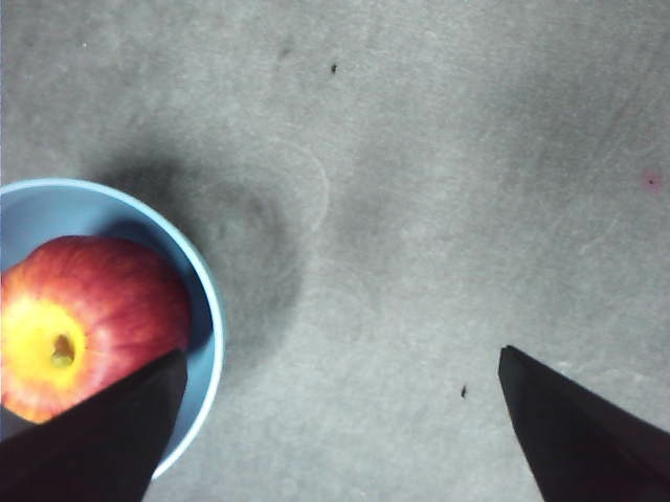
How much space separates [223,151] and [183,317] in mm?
84

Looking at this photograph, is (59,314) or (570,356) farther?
(570,356)

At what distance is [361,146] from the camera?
22.5 cm

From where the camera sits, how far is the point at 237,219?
0.226 metres

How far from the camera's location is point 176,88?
22.6 centimetres

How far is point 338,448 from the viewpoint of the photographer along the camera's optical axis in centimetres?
22.7

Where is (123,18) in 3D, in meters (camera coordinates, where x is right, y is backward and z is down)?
(-0.105, -0.225, -0.110)

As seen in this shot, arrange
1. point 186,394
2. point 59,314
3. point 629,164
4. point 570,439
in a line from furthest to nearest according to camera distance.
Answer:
point 629,164 → point 186,394 → point 59,314 → point 570,439

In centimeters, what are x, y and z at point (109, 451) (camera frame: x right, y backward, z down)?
(-4.4, -8.9, 3.8)

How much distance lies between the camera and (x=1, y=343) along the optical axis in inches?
6.28

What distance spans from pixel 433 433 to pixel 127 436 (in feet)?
0.543

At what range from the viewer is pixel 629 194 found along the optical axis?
0.735 ft

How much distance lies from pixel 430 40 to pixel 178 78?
12.1 centimetres

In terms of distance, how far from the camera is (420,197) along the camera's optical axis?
0.225 meters

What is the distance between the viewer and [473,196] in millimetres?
225

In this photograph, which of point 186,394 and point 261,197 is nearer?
point 186,394

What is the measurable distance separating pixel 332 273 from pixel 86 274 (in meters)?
0.105
